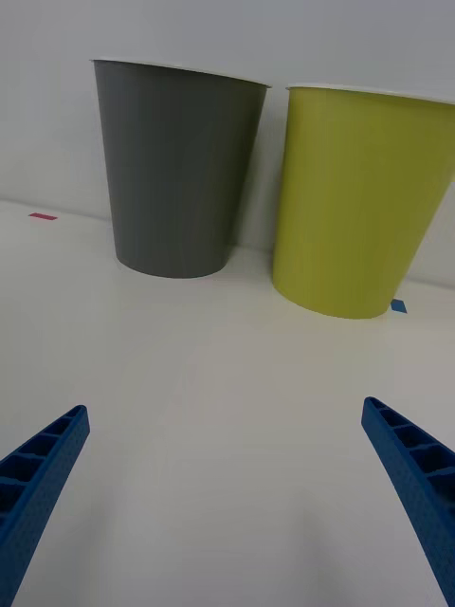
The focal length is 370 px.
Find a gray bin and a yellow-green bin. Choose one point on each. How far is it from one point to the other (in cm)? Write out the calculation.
Gray bin: at (177, 163), depth ≈ 39.6 cm
Yellow-green bin: at (357, 193), depth ≈ 36.0 cm
Difference across the image ≈ 18.4 cm
Depth difference = 39.6 - 36.0 = 3.6 cm
Distance = sqrt(difference across the image^2 + depth difference^2) = sqrt(18.4^2 + 3.6^2) = 18.7 cm
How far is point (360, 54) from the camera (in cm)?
44.9
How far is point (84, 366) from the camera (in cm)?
30.3
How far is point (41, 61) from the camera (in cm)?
54.1
